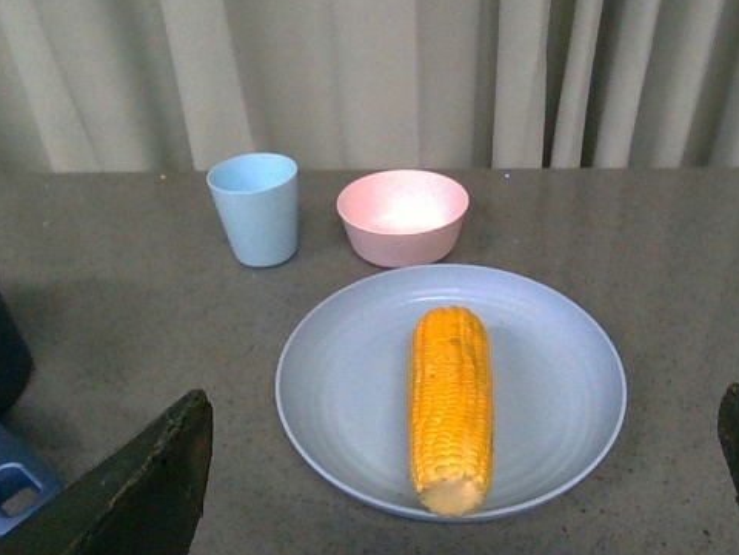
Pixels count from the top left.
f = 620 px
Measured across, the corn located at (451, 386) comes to 0.047 m.
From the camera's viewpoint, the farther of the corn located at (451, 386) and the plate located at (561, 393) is the plate.
